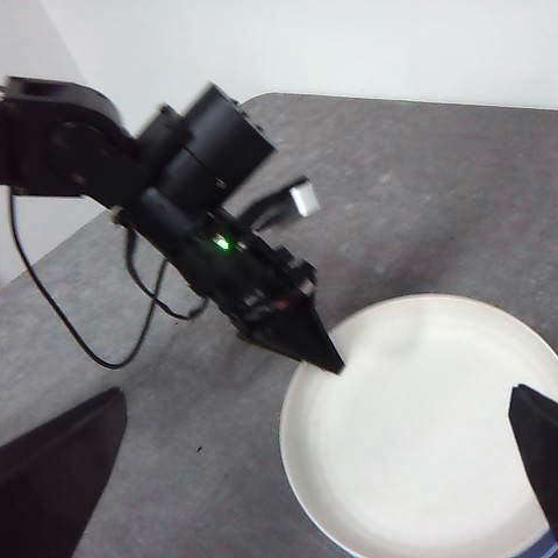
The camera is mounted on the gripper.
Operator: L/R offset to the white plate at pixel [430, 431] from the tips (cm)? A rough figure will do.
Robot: 9 cm to the right, roughly.
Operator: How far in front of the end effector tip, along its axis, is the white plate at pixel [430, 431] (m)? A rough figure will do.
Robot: 0.24 m in the pointing direction.
